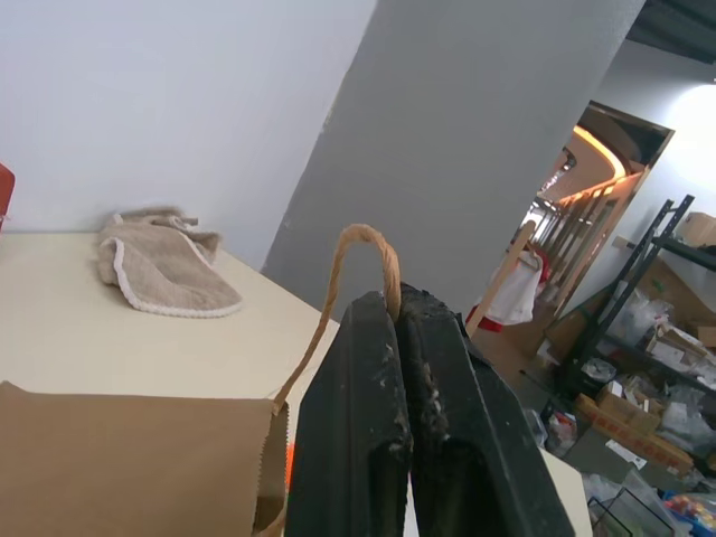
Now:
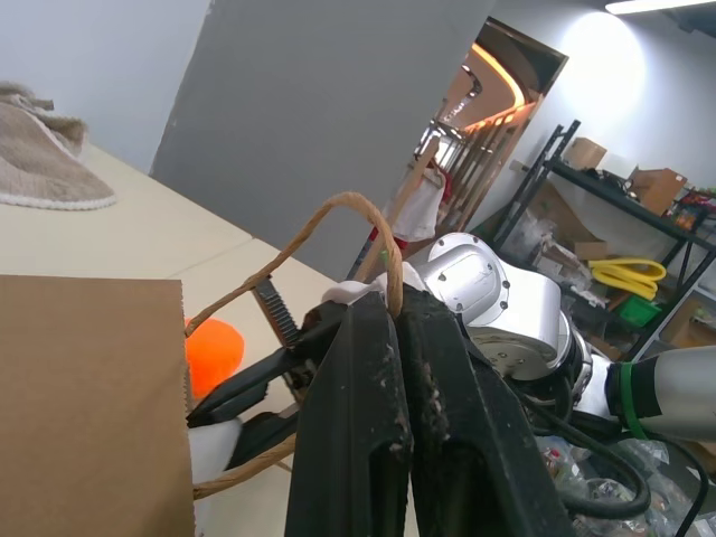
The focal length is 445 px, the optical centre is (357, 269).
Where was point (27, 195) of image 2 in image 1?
[177, 306]
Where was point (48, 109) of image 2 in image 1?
[193, 224]
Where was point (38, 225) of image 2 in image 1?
[184, 334]
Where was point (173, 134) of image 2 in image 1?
[287, 232]
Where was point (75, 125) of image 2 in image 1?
[212, 237]
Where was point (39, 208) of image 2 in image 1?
[185, 317]
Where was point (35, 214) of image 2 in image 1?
[182, 323]
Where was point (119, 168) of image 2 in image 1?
[244, 271]
